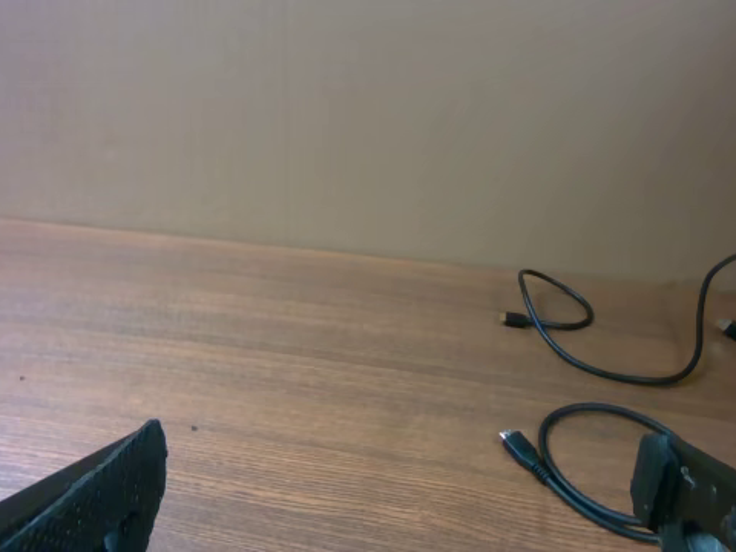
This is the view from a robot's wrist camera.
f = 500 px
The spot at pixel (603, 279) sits 595 mm from the camera.
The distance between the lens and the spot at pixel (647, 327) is 495 mm.
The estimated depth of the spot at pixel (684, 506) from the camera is 79 mm.
